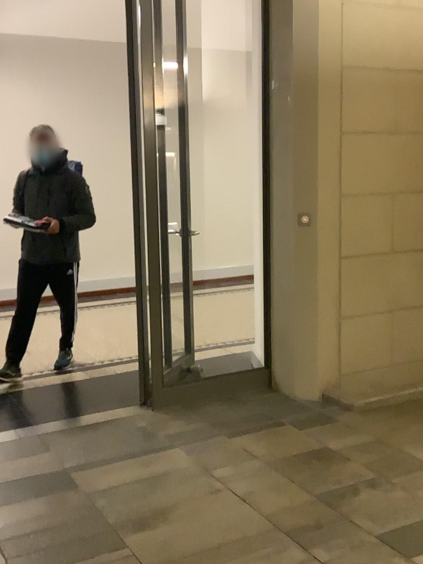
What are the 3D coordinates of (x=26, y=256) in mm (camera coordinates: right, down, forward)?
(-1272, -173, 4804)

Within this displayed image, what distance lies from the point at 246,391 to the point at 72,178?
1.92 m

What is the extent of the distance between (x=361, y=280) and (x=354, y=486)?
1.63 metres

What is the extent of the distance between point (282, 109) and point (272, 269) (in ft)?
3.46

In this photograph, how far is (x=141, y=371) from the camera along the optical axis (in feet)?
14.5

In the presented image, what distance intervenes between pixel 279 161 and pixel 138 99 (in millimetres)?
978

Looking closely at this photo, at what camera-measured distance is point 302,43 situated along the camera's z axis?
4197 millimetres

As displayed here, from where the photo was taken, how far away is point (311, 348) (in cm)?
446

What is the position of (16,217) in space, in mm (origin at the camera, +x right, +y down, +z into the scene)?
(-1343, -445, 4805)

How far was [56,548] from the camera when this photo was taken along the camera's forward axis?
284 centimetres

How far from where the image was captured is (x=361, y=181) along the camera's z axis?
4497 mm

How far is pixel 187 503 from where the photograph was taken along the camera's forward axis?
10.6ft

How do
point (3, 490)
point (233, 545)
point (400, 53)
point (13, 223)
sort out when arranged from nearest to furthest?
point (233, 545) → point (3, 490) → point (400, 53) → point (13, 223)

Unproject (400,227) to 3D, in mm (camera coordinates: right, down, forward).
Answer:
(1277, -369, 4712)

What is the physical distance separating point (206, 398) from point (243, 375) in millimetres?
496

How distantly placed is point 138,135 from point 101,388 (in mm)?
1725

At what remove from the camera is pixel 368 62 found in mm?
4386

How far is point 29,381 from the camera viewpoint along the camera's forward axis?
15.9 ft

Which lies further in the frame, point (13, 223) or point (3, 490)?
point (13, 223)

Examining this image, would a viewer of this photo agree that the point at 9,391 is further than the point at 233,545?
Yes

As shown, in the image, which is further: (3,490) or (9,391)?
(9,391)

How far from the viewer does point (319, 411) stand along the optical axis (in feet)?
14.3

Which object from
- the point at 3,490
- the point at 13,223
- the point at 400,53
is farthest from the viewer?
the point at 13,223
